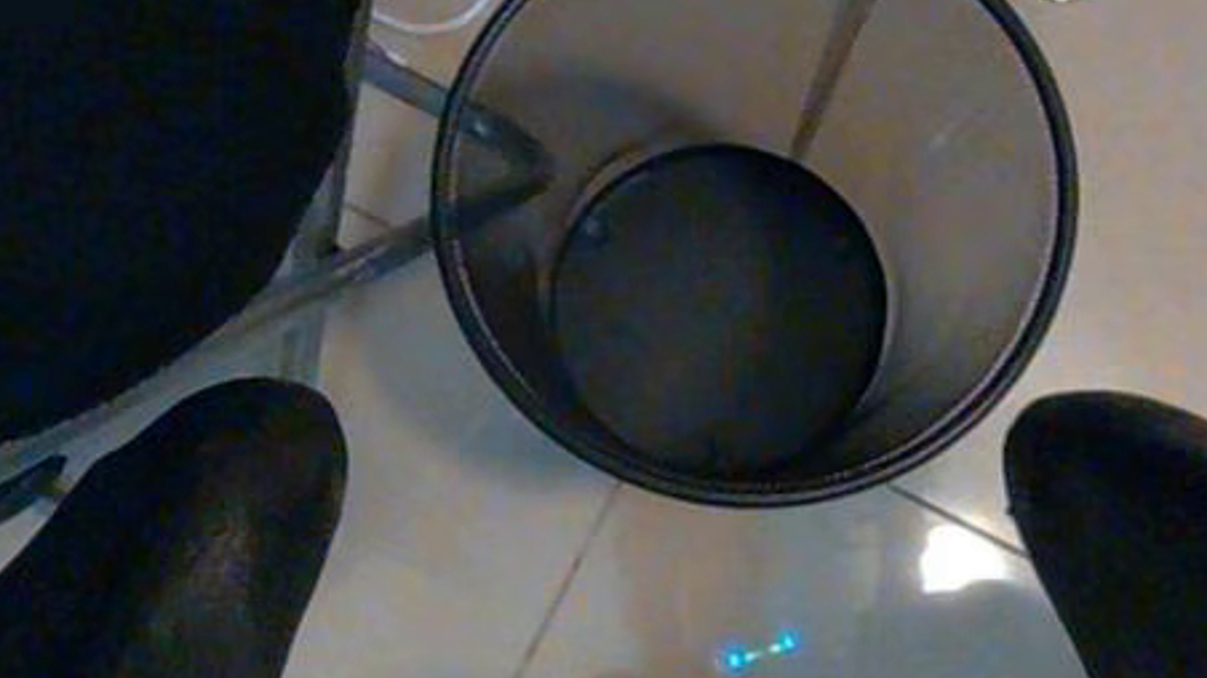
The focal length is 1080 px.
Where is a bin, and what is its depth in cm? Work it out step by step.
Position in the image: (1021, 84)
Endpoints: (431, 197), (1077, 197)
Span in pixels = 1077 − 431 = 646 px
Physical span ≈ 25.6 cm
Distance = focal length × physical span ÷ span in pixels = 1080 × 25.6 ÷ 646 = 42.8 cm
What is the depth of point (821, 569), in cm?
66.2
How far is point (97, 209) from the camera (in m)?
0.20
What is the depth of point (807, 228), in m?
0.70
